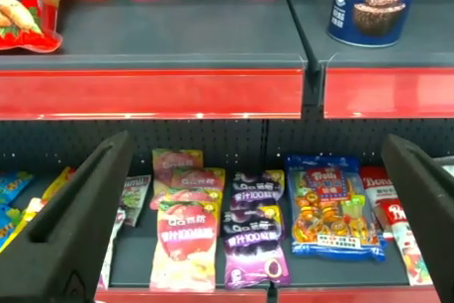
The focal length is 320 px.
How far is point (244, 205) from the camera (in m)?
0.633
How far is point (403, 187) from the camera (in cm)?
11.0
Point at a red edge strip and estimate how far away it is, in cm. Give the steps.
Pixel: (177, 93)
Endpoints: (111, 71), (111, 118)
Span in the image = 118 − 71 = 47 px
Real span ≈ 3.8 cm
Depth = focal length × real span / span in the image = 320 × 3.8 / 47 = 25.9 cm
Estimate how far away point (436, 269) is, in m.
0.091
